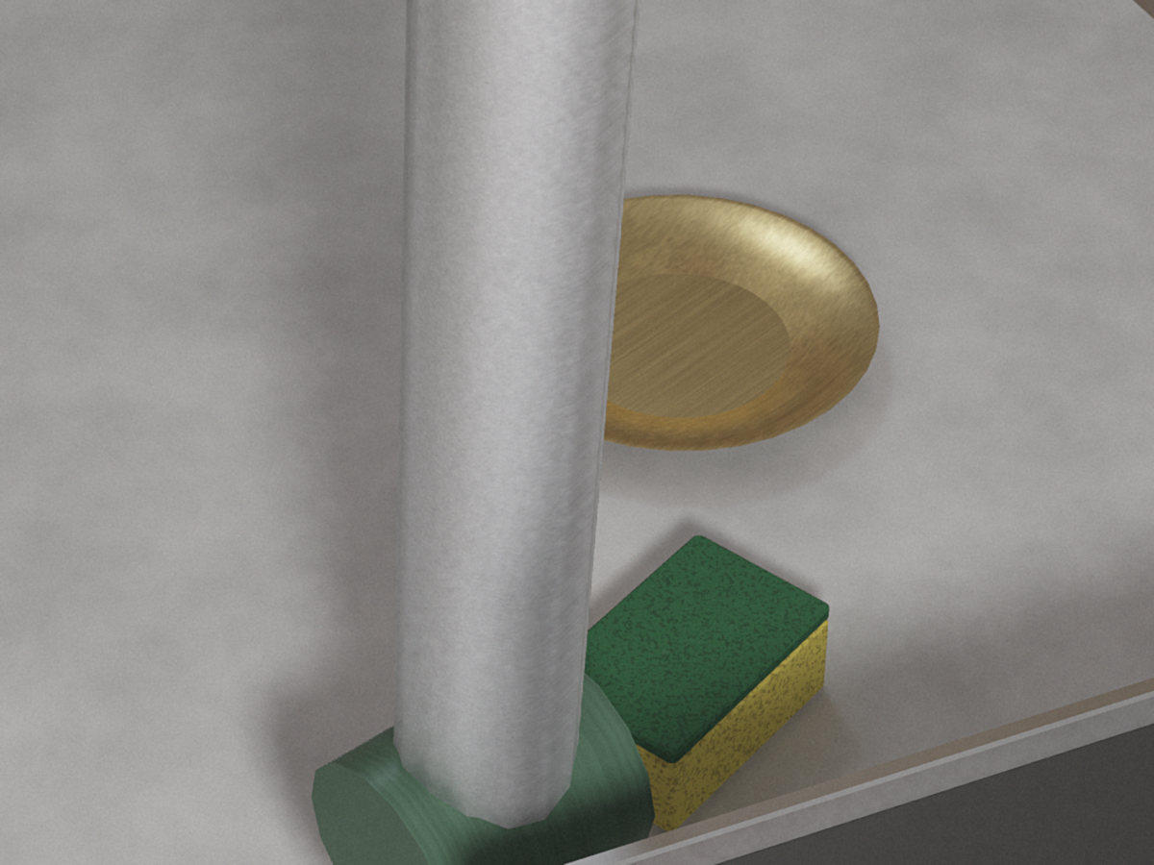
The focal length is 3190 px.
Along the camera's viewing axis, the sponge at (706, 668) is 107.7 cm out.
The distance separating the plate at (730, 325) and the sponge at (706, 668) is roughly 22.8 cm.
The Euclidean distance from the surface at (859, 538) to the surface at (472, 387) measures 43.6 cm.
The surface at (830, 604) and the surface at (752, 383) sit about 12.0 cm from each other.
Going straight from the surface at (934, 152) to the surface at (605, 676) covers 37.8 cm.
